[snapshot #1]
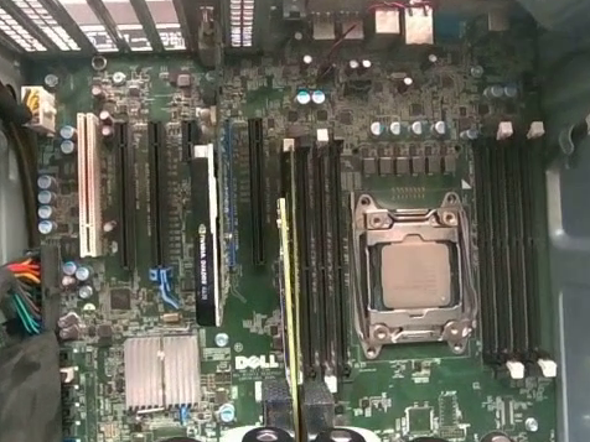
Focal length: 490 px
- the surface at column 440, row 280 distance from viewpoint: 0.31 m
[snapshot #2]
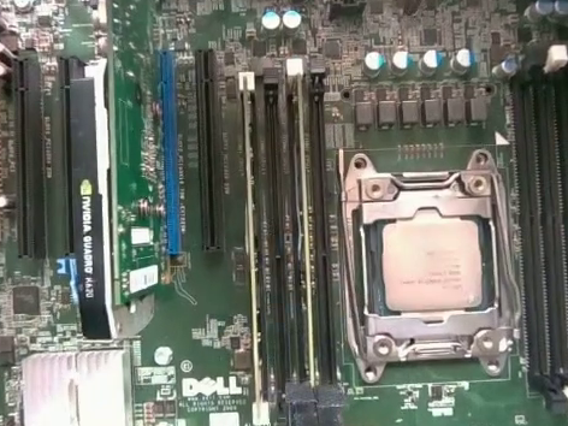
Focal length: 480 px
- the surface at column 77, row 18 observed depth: 0.22 m
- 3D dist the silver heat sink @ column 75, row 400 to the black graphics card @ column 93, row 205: 0.10 m
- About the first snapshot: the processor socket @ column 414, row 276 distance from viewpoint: 0.31 m
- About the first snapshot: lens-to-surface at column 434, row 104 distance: 0.32 m
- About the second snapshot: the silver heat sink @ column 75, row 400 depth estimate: 0.20 m
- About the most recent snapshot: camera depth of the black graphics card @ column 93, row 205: 0.15 m
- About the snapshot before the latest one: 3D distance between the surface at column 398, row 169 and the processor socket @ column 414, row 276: 0.07 m
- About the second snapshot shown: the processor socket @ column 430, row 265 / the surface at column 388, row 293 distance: 0.02 m
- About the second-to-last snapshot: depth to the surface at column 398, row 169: 0.31 m
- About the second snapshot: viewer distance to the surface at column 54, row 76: 0.22 m
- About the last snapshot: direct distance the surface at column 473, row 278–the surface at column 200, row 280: 0.12 m
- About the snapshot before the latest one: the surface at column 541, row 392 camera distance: 0.32 m
